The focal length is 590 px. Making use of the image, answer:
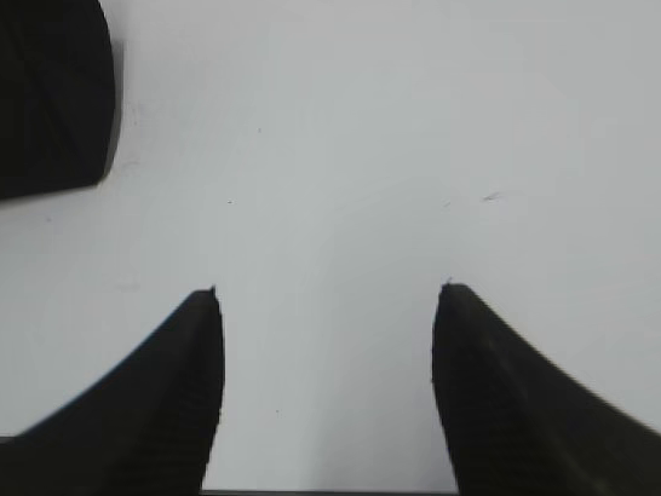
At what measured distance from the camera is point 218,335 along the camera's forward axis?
115 millimetres

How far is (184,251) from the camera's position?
0.388 meters

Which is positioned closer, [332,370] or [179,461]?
[179,461]

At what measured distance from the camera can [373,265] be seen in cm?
38.1

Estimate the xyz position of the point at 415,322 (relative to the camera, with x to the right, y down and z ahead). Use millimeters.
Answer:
(51, 45, 360)

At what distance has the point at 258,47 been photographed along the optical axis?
493 mm

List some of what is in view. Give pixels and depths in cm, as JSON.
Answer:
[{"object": "bag", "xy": [19, 65], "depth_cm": 33.2}]

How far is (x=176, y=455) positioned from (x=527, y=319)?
0.305m

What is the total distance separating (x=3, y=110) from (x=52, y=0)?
0.233ft

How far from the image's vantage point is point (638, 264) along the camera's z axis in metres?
0.379

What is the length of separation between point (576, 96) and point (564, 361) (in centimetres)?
22.3

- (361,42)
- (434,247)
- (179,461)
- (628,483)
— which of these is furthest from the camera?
(361,42)

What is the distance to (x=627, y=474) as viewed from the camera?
0.064 meters

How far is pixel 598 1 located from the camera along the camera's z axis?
0.520 m

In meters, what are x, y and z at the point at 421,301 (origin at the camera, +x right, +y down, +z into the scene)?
(0.056, 0.033, 0.367)

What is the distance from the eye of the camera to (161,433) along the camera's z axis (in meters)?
0.081

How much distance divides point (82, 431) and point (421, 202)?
0.349m

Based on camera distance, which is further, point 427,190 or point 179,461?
point 427,190
